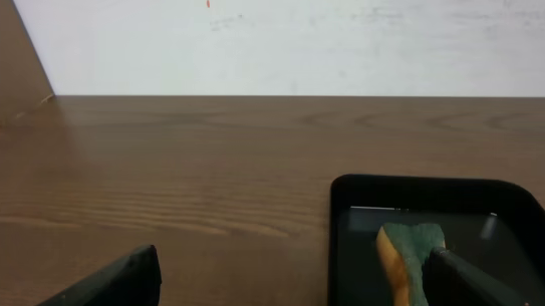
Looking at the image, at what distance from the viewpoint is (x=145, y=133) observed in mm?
528

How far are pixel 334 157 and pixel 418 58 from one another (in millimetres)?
245

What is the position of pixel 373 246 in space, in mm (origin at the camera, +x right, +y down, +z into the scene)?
(96, 88, 302)

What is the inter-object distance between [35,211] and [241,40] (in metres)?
0.382

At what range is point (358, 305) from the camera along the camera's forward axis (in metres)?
0.254

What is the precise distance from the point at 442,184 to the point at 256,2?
0.395m

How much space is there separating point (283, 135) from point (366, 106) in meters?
0.171

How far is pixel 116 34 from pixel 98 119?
157 mm

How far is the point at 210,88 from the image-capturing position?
24.77 inches

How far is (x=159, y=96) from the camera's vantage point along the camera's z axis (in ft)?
2.150

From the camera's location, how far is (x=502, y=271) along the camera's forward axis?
0.875 feet

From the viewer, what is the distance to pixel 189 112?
58.4 centimetres

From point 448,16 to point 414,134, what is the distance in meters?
0.196

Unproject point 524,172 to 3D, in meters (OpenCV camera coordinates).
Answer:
(0.309, 0.023, 0.378)

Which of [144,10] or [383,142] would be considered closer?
[383,142]

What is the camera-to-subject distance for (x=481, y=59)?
51.4cm

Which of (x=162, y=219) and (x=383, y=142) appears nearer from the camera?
(x=162, y=219)

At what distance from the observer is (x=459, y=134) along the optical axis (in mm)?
460

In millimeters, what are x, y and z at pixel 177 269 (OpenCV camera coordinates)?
(-86, 105, 302)

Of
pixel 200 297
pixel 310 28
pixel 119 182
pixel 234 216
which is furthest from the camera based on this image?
pixel 310 28

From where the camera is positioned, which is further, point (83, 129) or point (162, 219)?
point (83, 129)

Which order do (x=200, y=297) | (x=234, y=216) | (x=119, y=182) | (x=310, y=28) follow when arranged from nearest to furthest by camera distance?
(x=200, y=297) → (x=234, y=216) → (x=119, y=182) → (x=310, y=28)

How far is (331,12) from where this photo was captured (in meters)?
0.509
